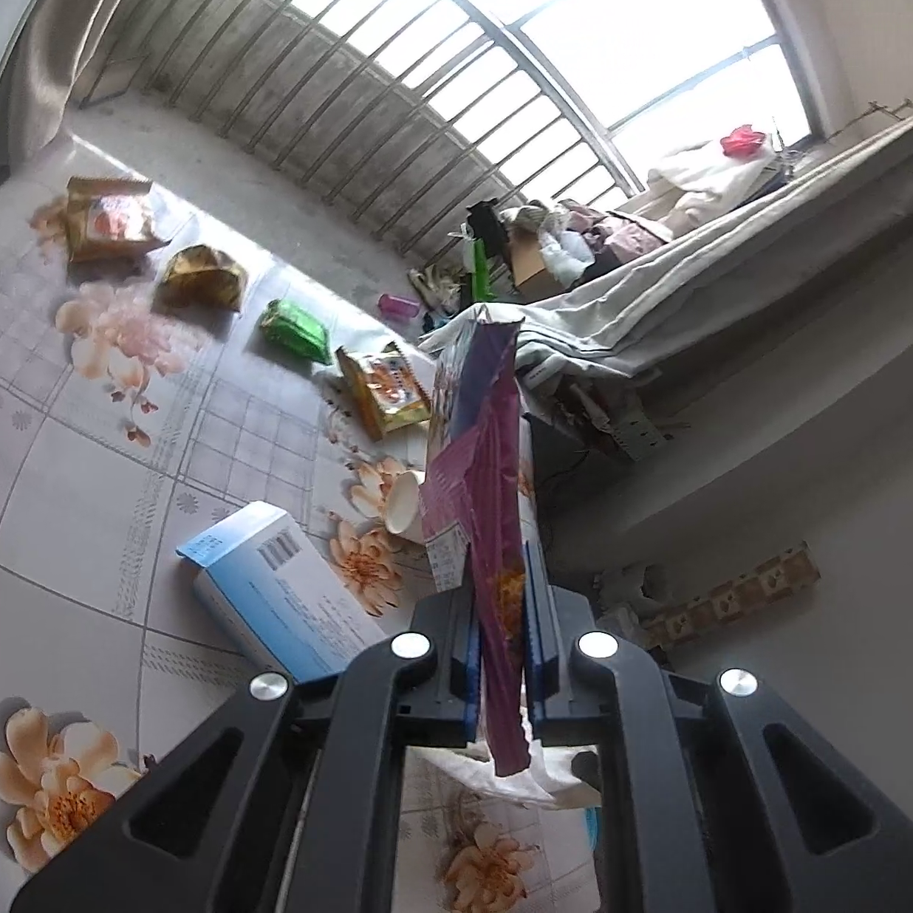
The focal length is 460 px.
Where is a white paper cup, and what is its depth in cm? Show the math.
Pixel: (402, 511)
Opposite edges: (404, 472), (404, 538)
Apparent span = 538 - 472 = 66 px
Actual span: about 5.7 cm
Depth = focal length * actual span / apparent span = 460 * 5.7 / 66 = 39.7 cm
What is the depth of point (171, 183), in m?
0.933
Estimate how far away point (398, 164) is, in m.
1.597
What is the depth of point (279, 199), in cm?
136.9
